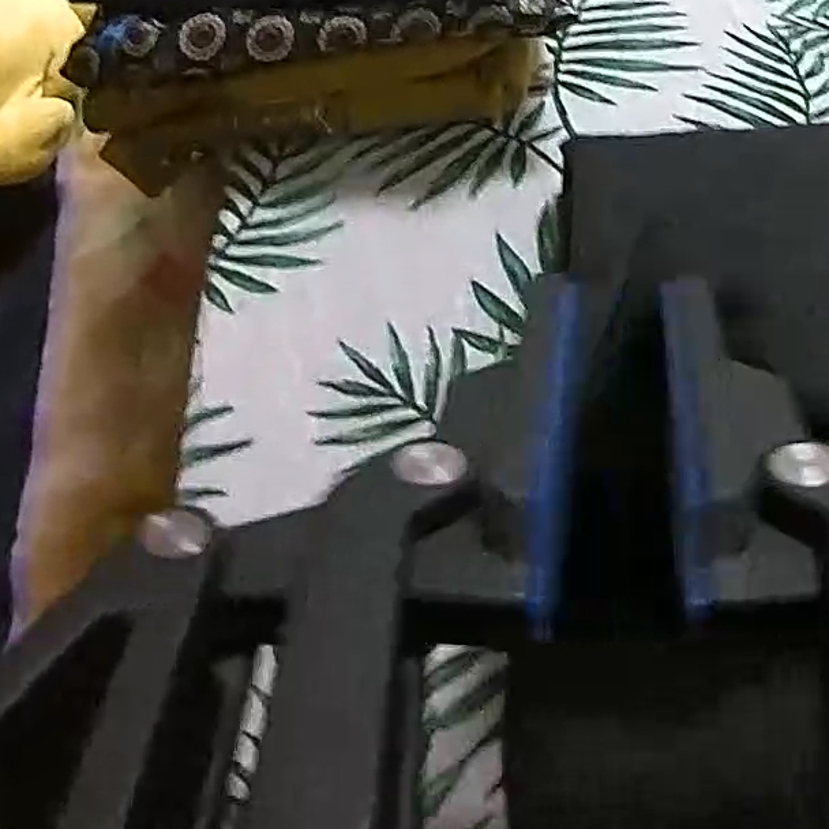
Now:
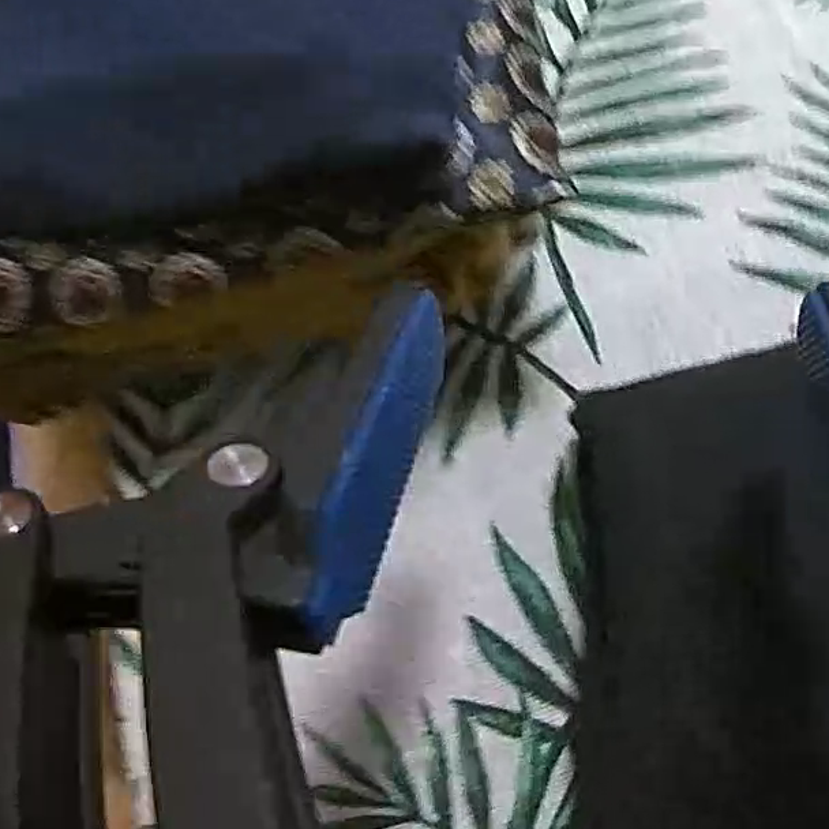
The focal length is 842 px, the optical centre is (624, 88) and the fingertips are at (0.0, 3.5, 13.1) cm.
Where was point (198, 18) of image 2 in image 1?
out of view
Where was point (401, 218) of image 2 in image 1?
[479, 10]
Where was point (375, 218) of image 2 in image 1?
[463, 8]
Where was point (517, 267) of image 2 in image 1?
[531, 104]
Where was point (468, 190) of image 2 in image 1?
[519, 3]
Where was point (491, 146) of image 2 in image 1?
out of view
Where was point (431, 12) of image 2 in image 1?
out of view
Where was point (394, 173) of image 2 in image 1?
out of view
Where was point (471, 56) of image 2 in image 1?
out of view
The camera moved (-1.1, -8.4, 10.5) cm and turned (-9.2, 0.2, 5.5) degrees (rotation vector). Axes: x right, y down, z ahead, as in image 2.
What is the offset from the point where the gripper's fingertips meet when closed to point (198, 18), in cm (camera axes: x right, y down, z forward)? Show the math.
In image 1: out of view, so can't triangulate
Estimated depth ≈ 15.2 cm
Right of the camera ≈ -8.5 cm
Down from the camera ≈ -1.4 cm
Offset = (right, down, depth) - fingertips = (-8.5, -1.4, 15.2) - (0.0, 3.5, 13.1) = (-8.5, -4.9, 2.1) cm
Between the fingers? no
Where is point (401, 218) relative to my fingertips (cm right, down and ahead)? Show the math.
In image 1: (479, 10)
Lens distortion: small
Without the rotation = (479, 10) rotated by (9.2, -0.2, -5.5) degrees = (458, -114)
Shift in y = -114 - 218 = -332 px
Pixels from centre = -114 - 88 = -202 px
Depth = (focal length · move down - pixels from centre · move ahead) / shift = (842 · (-8.4) - (-202) · 10.5) / (-332) = (-7072.8 - (-2121)) / (-332) = -4951.8 / (-332) = 14.9 cm
Right of the camera ≈ -4.1 cm
Down from the camera ≈ 2.4 cm
Offset = (right, down, depth) - fingertips = (-4.1, 2.4, 14.9) - (0.0, 3.5, 13.1) = (-4.1, -1.1, 1.8) cm
Between the fingers? no
